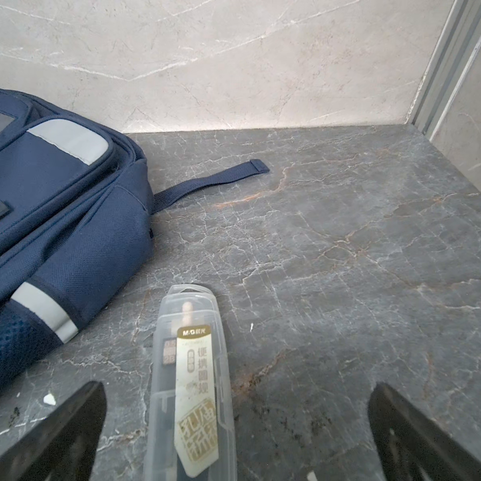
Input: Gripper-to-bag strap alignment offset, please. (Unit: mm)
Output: The move is 21 millimeters to the right and 14 millimeters up.
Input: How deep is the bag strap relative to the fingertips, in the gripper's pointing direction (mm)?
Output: Roughly 269 millimeters.
